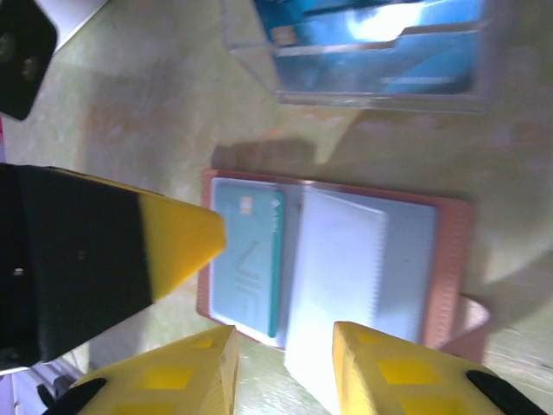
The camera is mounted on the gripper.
Between the tray at [380, 60] and the image centre, which has the larger pixel x-coordinate, the centre or the object?
1. the centre
2. the object
2.

Would 'it's to the right of the teal credit card at [244, 258]' be a correct hint for locating the raised sleeve page at [333, 286] in this photo?
1. yes
2. no
1.

With the origin at the teal credit card at [244, 258] and x increasing to the left in the image, is the raised sleeve page at [333, 286]'s x coordinate positive or negative?
1. positive
2. negative
2.

